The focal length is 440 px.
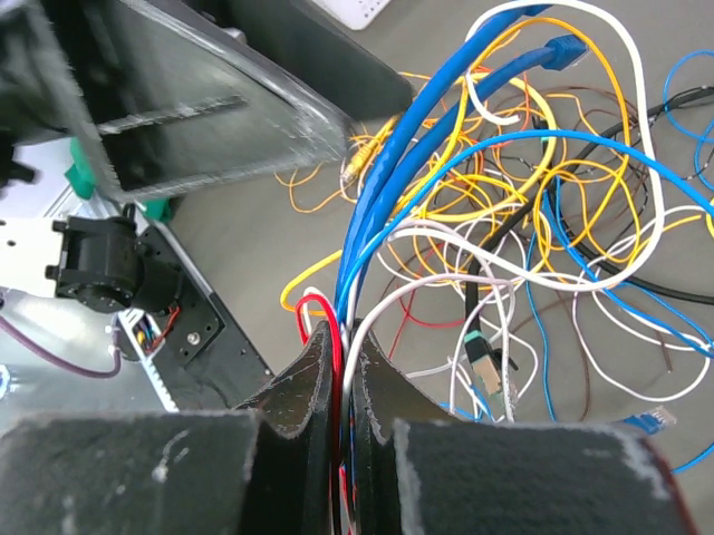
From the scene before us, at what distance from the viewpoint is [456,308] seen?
0.399 metres

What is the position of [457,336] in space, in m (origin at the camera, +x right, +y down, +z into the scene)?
(0.091, 0.058, 0.392)

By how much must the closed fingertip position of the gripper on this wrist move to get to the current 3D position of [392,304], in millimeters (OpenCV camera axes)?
(38, 12, 276)

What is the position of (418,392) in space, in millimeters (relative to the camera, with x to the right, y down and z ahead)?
(12, 24, 87)

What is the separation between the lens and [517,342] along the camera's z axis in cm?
37.0

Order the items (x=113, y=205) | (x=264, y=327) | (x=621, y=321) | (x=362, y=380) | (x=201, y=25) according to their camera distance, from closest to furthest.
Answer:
(x=362, y=380), (x=201, y=25), (x=621, y=321), (x=264, y=327), (x=113, y=205)

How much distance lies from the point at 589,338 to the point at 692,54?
26.3 centimetres

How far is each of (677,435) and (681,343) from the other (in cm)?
6.6

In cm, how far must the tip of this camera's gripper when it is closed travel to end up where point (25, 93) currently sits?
17.1

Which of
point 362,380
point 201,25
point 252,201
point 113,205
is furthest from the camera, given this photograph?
point 113,205

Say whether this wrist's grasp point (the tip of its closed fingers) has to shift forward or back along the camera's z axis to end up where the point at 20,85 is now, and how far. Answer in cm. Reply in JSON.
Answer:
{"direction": "forward", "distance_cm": 3.1}

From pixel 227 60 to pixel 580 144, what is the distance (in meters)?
0.359

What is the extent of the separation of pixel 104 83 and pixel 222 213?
425 millimetres

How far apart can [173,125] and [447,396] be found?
321 millimetres

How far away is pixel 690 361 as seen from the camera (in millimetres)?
319

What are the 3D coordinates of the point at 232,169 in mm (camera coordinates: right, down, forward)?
(-40, -33, 141)

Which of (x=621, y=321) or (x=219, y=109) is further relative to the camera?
(x=621, y=321)

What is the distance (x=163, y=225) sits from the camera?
0.582 meters

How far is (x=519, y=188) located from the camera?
0.401 metres

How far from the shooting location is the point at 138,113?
139 mm

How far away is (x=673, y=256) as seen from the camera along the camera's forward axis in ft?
1.113

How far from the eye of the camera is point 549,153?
0.384 metres

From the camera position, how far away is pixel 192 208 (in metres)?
0.572

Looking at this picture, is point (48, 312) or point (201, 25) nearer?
point (201, 25)

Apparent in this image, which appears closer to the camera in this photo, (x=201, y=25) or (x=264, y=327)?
(x=201, y=25)

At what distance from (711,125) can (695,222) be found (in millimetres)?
85

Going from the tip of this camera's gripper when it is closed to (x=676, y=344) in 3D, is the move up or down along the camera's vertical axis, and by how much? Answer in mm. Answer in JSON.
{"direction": "down", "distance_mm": 35}
